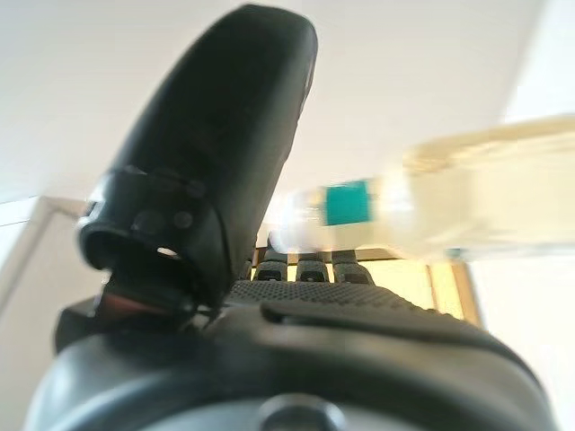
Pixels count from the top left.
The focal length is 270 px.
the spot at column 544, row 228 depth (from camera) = 10.4 centimeters.
